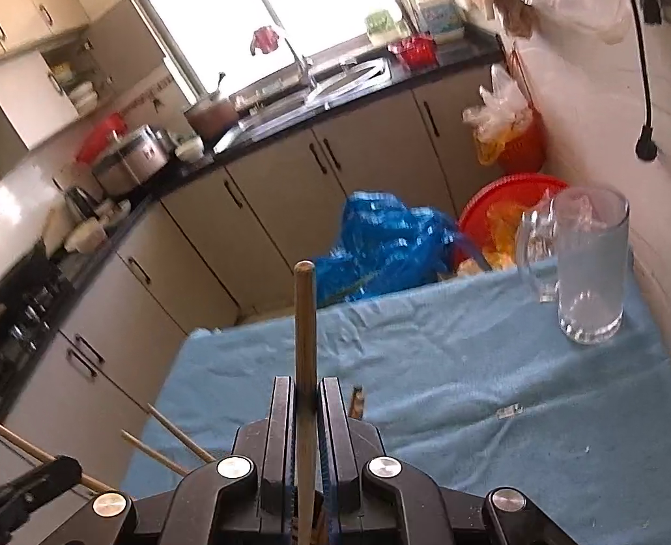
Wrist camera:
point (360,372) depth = 47.2 cm.
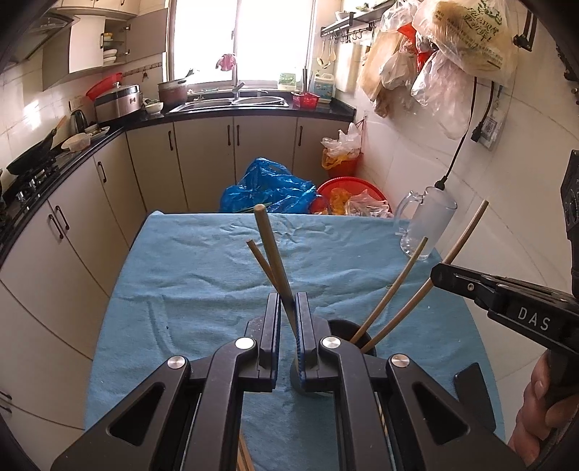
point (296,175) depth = 139.8 cm.
